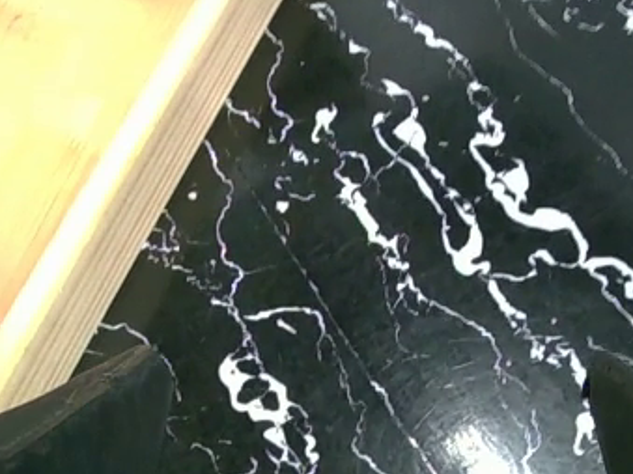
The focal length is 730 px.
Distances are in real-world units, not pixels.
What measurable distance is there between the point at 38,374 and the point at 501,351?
0.22 metres

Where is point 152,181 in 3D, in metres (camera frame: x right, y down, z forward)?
(-0.081, -0.027, 0.375)

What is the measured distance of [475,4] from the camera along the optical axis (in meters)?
0.42

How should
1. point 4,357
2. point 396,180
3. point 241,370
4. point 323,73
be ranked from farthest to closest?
1. point 323,73
2. point 396,180
3. point 241,370
4. point 4,357

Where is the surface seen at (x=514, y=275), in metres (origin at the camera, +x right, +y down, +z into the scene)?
(0.101, 0.019, 0.363)

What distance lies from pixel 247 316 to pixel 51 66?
0.19 m

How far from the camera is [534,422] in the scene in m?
0.34

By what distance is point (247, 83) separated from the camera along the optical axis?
41.8 centimetres

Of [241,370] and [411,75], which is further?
[411,75]

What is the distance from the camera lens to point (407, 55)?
0.41 metres

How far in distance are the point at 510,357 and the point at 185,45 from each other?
0.22m

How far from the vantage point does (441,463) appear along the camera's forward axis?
1.105ft

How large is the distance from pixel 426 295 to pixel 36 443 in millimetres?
284

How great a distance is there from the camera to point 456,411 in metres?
0.34

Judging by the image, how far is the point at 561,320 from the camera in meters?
0.35

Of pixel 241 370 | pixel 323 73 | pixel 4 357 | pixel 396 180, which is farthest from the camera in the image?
pixel 323 73

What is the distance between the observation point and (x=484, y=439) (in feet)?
1.11

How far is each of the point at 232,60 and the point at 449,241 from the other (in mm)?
153

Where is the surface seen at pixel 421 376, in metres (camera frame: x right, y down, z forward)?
(0.051, 0.068, 0.352)

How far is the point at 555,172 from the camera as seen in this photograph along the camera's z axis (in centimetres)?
37.8

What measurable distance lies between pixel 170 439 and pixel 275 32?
0.23m

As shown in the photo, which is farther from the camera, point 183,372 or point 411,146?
point 411,146

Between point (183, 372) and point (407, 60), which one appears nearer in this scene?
point (183, 372)
